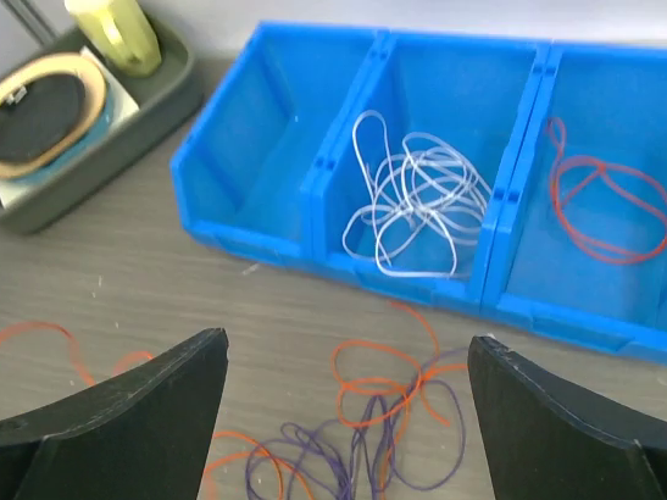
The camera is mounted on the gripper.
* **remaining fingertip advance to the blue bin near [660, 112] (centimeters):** 31.2
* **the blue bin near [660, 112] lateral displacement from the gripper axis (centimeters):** 27.4 right
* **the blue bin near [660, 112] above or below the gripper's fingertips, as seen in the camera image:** above
